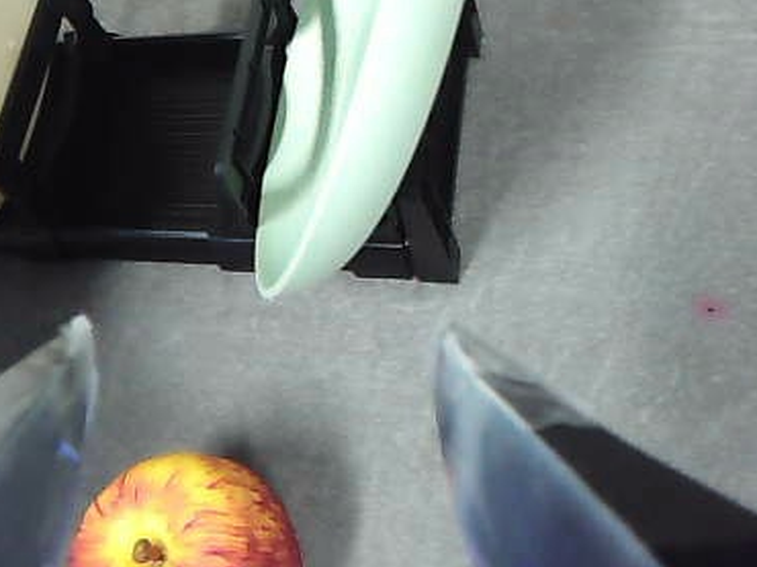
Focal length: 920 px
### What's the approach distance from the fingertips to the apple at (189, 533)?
Roughly 110 mm

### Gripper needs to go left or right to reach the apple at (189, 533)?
Left

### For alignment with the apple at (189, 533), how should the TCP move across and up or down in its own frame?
Left by 23 mm, down by 134 mm

